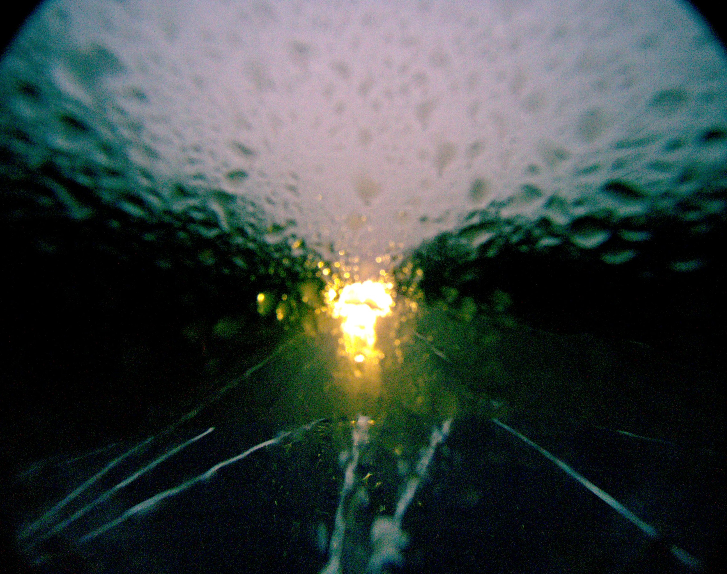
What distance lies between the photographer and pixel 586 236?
41.8 feet

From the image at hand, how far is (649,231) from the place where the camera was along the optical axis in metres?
10.3

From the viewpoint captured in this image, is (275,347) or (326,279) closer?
(275,347)

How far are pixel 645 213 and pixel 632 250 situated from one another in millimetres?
1606

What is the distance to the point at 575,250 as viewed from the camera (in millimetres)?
13347

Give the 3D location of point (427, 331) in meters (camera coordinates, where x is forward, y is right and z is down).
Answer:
(9.24, 2.27, 1.52)

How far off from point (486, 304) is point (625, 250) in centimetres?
899

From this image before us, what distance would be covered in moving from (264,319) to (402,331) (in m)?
11.4

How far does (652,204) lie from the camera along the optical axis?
32.2 ft

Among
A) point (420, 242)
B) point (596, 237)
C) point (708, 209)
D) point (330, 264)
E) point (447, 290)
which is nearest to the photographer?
point (708, 209)

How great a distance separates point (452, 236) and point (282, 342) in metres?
38.4

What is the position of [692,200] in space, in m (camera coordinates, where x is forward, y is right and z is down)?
(8.33, 10.69, -2.90)

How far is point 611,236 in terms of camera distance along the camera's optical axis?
419 inches

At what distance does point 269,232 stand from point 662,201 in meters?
50.2

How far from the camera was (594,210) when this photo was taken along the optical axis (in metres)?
13.4

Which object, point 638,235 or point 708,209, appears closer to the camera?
point 708,209

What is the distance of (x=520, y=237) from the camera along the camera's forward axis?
19069mm

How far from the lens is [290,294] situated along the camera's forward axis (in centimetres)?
2583

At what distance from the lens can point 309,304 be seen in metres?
30.8

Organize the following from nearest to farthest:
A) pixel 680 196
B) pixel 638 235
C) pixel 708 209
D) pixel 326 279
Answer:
pixel 708 209 < pixel 680 196 < pixel 638 235 < pixel 326 279

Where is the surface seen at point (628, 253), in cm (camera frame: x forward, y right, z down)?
(1040, 1075, -149)

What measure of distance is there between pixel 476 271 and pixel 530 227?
7040 millimetres

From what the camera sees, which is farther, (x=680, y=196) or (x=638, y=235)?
(x=638, y=235)
